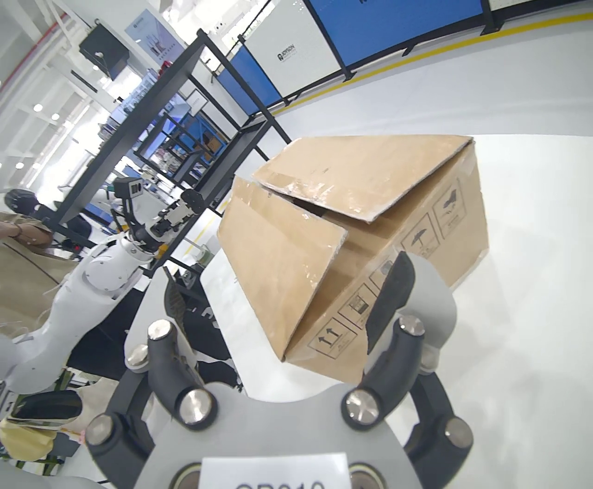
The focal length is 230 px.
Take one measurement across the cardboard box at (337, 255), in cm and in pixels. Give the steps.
Physical size ≈ 25.2 cm
Edges: (249, 300), (479, 183)
Apparent size = √((479 - 249)² + (300 - 183)²) = 258 px
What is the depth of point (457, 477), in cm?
18.7
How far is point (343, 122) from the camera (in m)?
2.152
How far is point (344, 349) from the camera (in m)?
0.207
